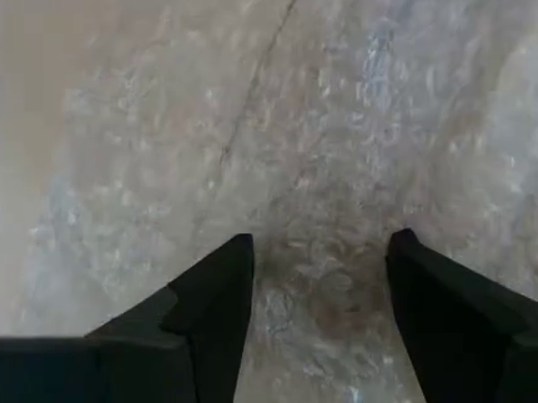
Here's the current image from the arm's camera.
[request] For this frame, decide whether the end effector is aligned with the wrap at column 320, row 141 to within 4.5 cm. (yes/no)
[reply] yes
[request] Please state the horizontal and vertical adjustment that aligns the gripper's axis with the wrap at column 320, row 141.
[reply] left 0.1 cm, up 2.8 cm
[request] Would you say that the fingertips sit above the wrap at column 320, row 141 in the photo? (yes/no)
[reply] no
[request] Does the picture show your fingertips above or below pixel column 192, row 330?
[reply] above
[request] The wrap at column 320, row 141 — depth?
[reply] about 11.2 cm
